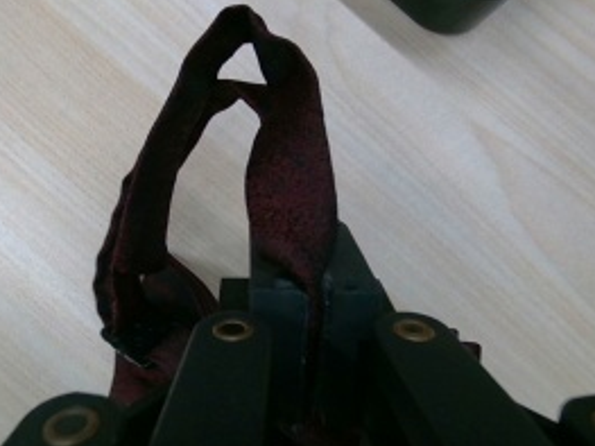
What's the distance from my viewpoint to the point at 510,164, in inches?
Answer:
It's roughly 7.8 inches from the lens.
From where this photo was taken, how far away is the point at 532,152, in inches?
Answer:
7.8 inches from the camera.
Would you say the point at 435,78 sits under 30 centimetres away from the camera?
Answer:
Yep
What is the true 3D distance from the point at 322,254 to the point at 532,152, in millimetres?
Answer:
About 144 millimetres apart.
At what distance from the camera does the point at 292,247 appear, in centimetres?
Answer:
Close to 8.6 centimetres.
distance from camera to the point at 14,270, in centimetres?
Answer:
It's 17.4 centimetres away.
